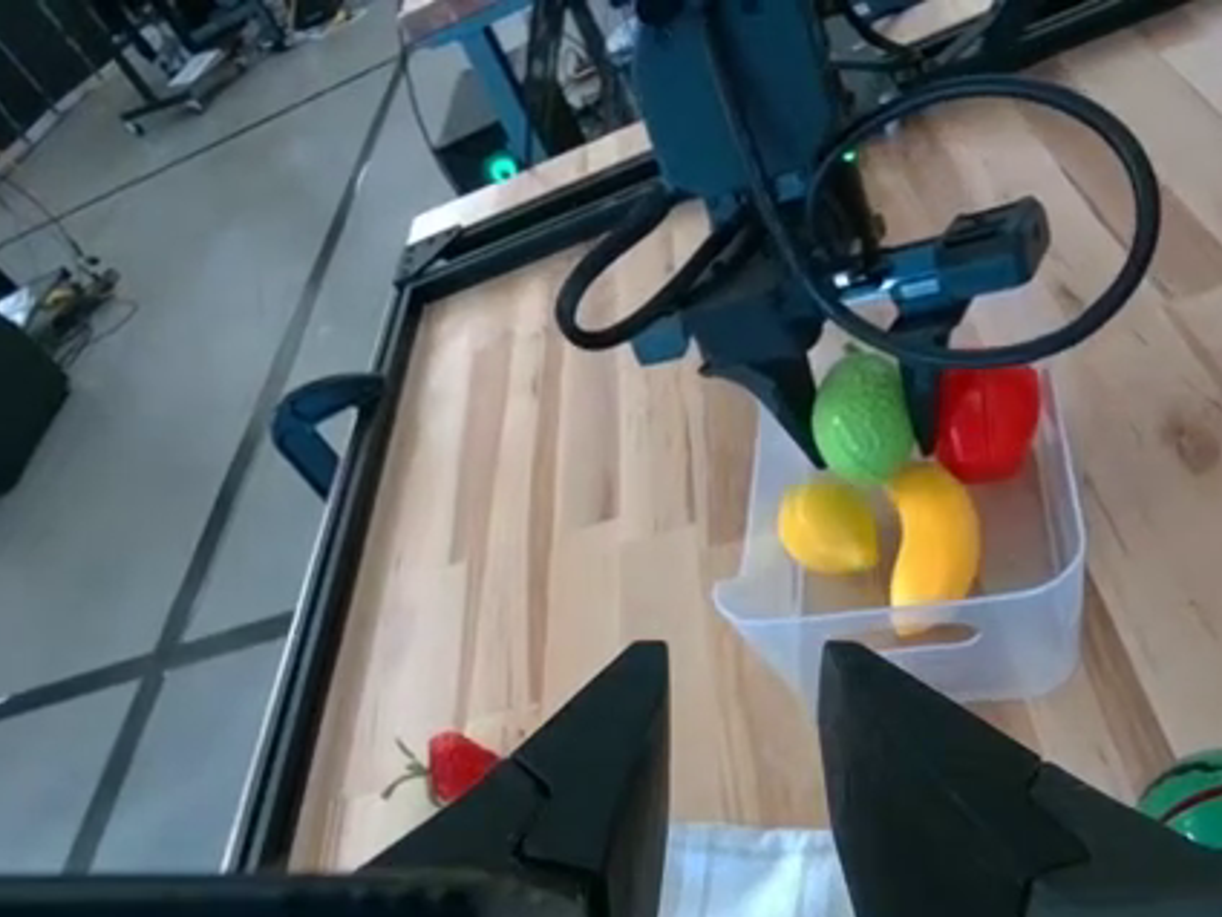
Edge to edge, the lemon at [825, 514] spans 0.044 m.
